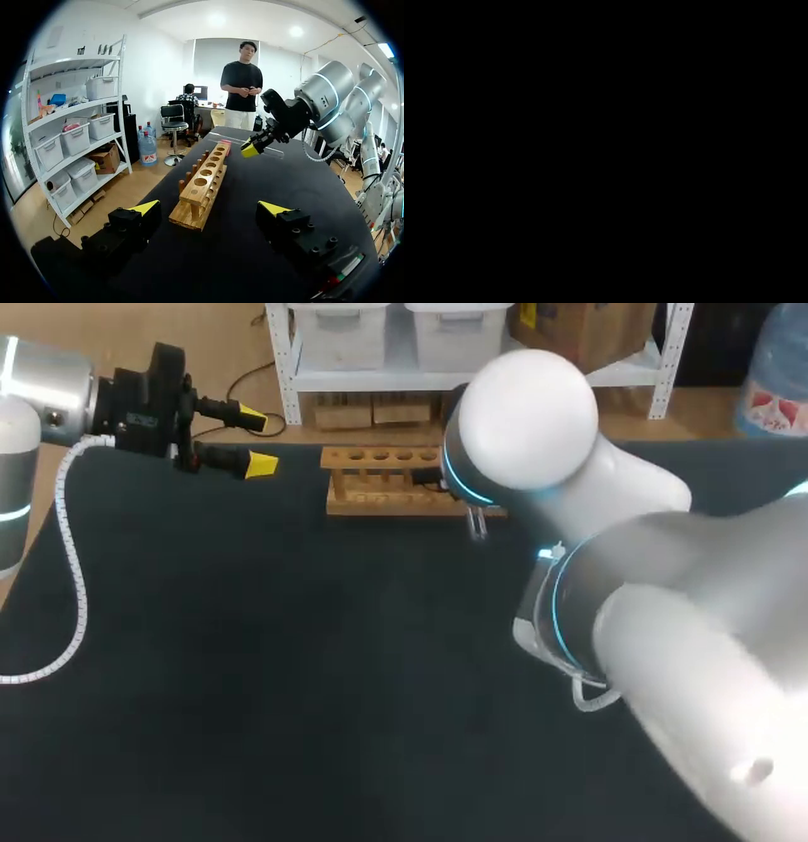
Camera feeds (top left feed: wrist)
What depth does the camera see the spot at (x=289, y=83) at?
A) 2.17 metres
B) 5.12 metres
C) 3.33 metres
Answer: A
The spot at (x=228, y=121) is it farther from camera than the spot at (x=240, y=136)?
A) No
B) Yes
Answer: B
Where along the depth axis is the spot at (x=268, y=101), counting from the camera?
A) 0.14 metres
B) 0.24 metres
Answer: B
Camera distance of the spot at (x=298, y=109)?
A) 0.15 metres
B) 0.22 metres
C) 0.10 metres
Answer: B
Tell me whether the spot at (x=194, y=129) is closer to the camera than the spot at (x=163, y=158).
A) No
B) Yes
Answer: A
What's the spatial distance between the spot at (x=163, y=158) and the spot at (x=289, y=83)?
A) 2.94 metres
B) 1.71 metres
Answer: A
